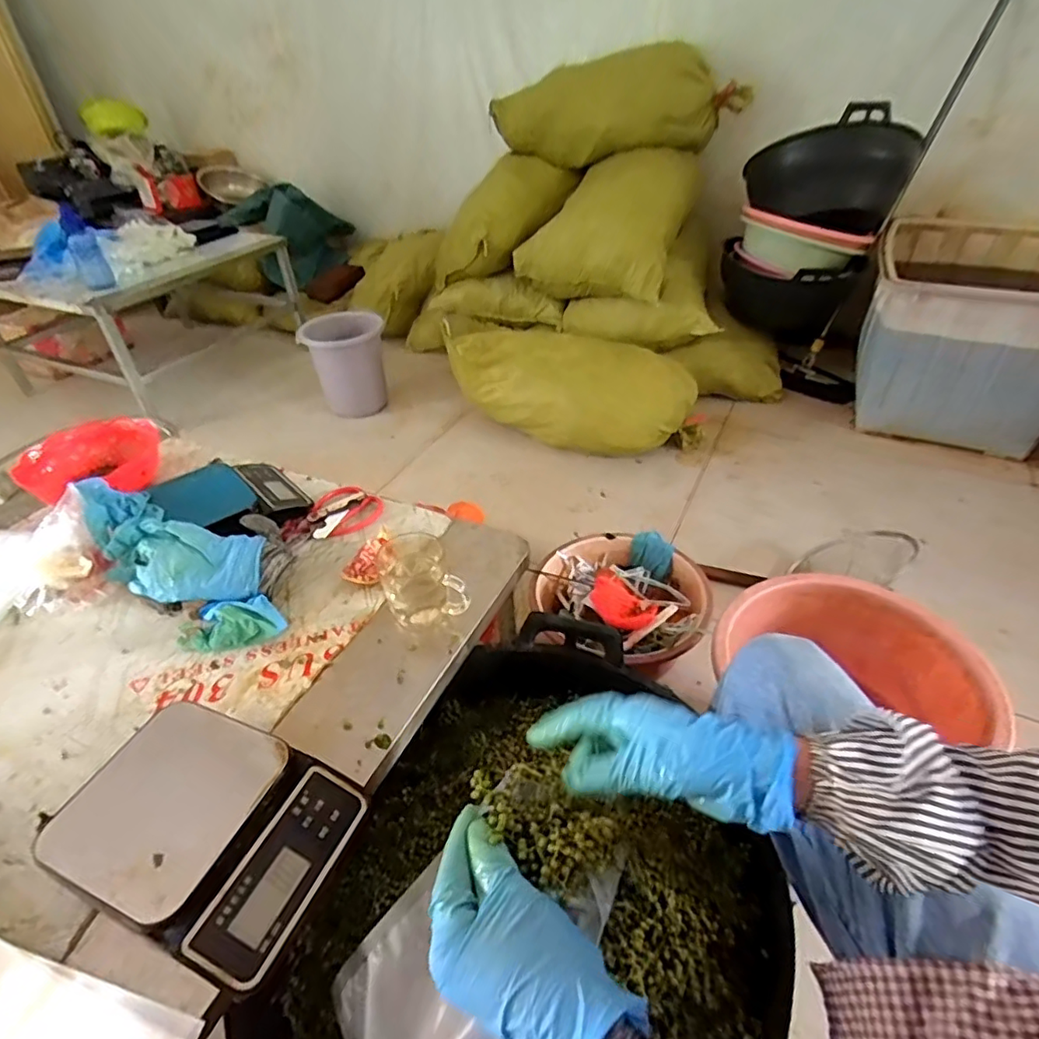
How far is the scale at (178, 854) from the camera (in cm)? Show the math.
Edge pixels: (70, 796), (289, 938)
Real size ≈ 20.8 cm
Size in the image = √((289 − 70)² + (938 − 796)²) = 261 px
Focal length ≈ 580 px
Distance from the camera = focal length × real size ÷ size in the image = 580 × 20.8 ÷ 261 = 46.2 cm
